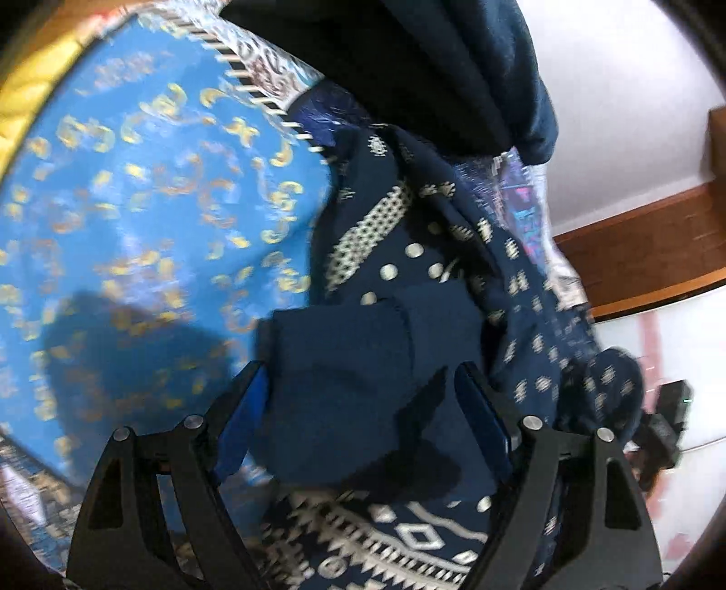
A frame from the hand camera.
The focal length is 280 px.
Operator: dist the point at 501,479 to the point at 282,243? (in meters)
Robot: 0.118m
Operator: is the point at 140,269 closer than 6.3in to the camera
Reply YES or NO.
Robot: YES
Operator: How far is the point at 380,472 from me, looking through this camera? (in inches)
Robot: 3.9in
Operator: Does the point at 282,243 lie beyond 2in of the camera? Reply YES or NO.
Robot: YES
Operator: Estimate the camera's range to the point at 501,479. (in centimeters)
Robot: 6.1cm
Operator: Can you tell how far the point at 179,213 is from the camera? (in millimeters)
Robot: 75mm
